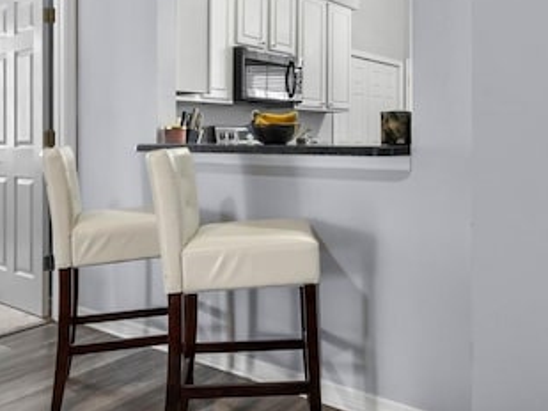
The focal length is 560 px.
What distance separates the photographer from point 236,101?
3.83m

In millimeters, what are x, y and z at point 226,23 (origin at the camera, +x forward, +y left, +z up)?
(3660, 309, 1196)

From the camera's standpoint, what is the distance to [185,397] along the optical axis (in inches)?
75.1

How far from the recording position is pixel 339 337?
2.26 meters

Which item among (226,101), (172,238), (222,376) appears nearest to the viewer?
(172,238)

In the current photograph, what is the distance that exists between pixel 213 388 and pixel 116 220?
82 centimetres

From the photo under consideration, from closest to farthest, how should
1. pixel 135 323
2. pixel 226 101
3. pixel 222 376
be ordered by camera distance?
pixel 222 376 < pixel 135 323 < pixel 226 101

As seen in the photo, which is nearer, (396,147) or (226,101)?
(396,147)

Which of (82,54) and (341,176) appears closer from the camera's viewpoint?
(341,176)

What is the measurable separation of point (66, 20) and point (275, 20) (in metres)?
1.51

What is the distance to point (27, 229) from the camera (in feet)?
11.8

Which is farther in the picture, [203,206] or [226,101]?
[226,101]

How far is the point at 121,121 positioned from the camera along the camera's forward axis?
10.2 ft

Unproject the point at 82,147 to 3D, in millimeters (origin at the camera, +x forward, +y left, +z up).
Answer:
(3356, 1066, 342)

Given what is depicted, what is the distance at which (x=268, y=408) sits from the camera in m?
2.32

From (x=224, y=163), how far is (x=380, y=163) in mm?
841

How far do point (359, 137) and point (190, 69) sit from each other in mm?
2671

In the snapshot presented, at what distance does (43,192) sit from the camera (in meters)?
3.49

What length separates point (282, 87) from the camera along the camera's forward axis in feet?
13.9

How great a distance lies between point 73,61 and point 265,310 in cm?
187

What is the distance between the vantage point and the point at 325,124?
17.3 feet

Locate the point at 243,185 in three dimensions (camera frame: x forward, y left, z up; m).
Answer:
(2.56, 0.13, 0.10)

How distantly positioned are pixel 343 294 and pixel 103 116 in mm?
1758
